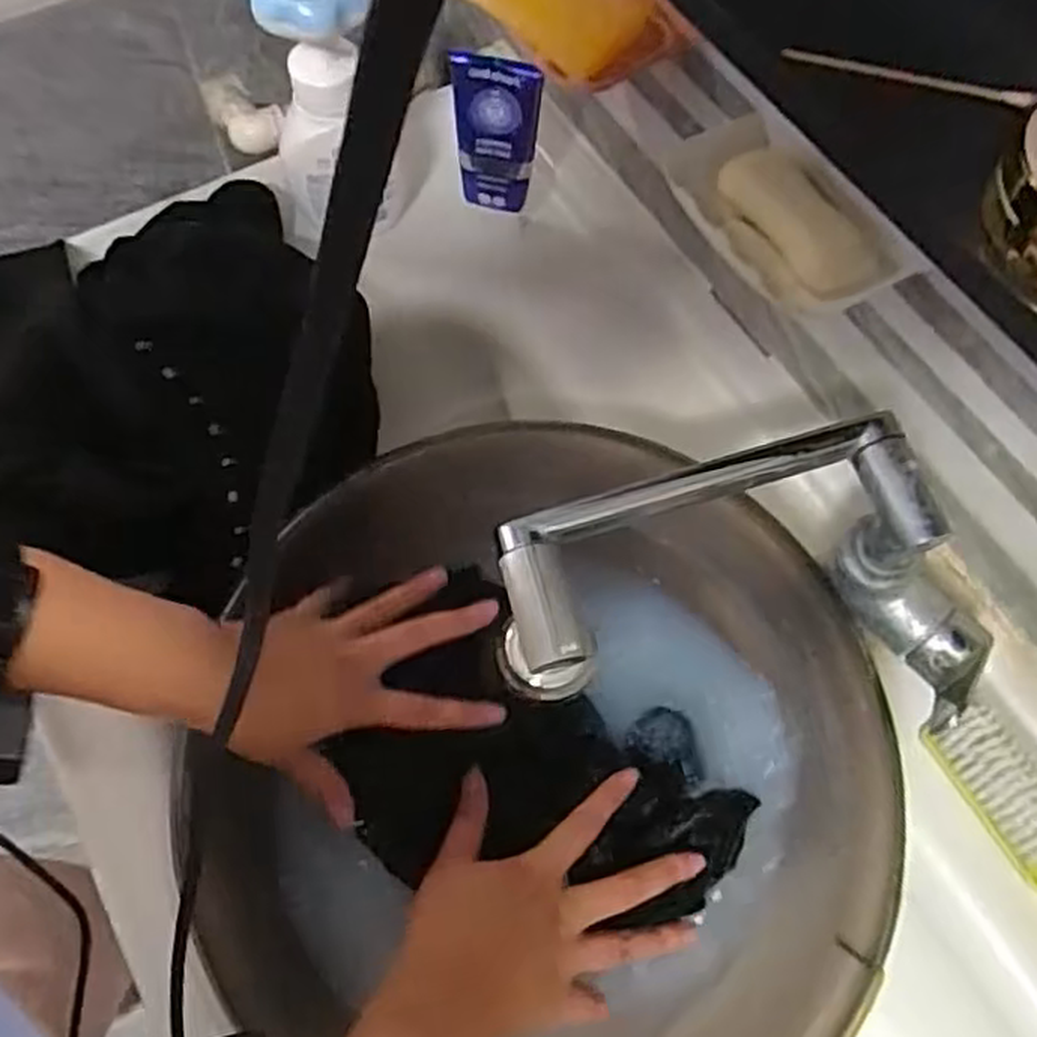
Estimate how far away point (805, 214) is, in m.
0.453
